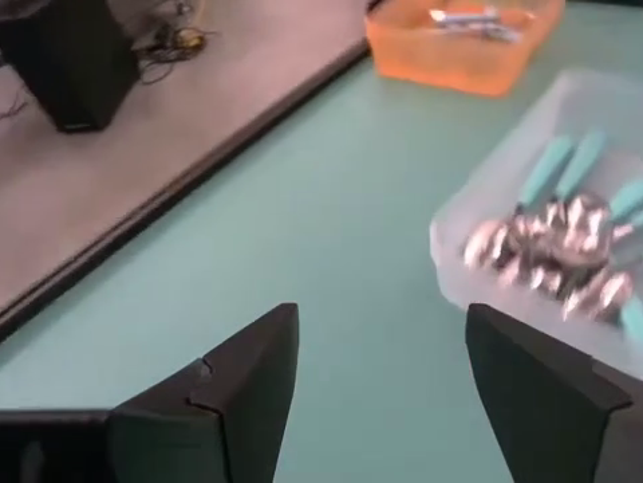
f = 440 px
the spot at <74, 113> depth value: 2.2 m
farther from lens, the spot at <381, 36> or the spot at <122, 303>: The spot at <381, 36>
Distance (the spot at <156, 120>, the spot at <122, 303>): 2.1 m
